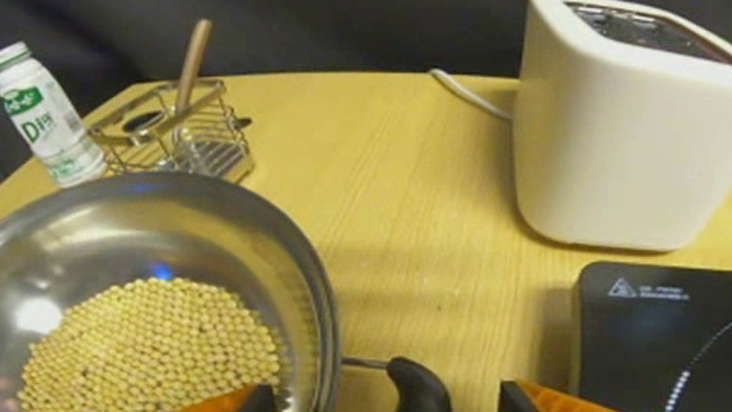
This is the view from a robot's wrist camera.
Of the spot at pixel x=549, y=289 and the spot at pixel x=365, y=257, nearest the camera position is the spot at pixel x=549, y=289.
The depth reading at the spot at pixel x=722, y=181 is 0.17 metres.
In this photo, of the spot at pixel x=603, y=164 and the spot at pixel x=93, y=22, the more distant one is the spot at pixel x=93, y=22.
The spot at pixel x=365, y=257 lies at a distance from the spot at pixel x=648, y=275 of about 0.18 metres.
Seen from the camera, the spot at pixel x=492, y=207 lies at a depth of 0.30 metres.
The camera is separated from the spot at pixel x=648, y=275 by 0.17 metres.
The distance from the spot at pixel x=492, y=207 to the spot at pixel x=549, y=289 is 0.09 metres.
